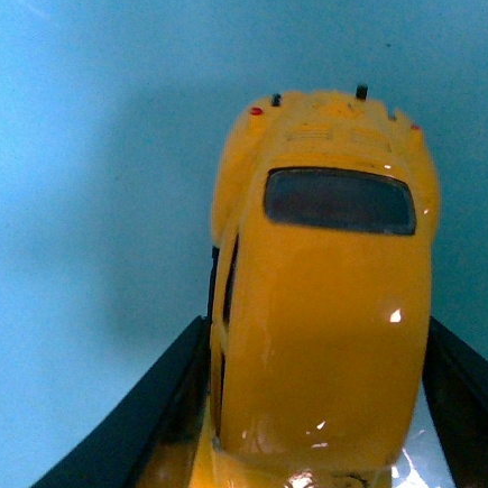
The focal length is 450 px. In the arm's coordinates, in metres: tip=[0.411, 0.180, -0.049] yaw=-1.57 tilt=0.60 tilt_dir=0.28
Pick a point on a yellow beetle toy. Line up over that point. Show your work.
Yellow beetle toy: pixel (324, 309)
Going straight down, the gripper lands at: (304, 319)
Error right in the picture ≈ 0.005 m
Error up in the picture ≈ 0.006 m
Picture right, in the arm's axes = (cos(yaw), sin(yaw)) = (cos(-1.57), sin(-1.57)) = (0.001, -1.000)
Picture up, in the arm's axes = (-sin(yaw), cos(yaw)) = (1.000, 0.001)
Move = error right × picture right + error up × picture up = 0.005 × (0.001, -1.000) + 0.006 × (1.000, 0.001) = (0.006, -0.005) m
Target = tip + move = (0.411, 0.180) + (0.006, -0.005) = (0.417, 0.175) m
Length of the move = √(0.006² + (-0.005)²) = 0.008 m
Already lined up (within 0.02 m)? 0.008 < 0.02, so yes
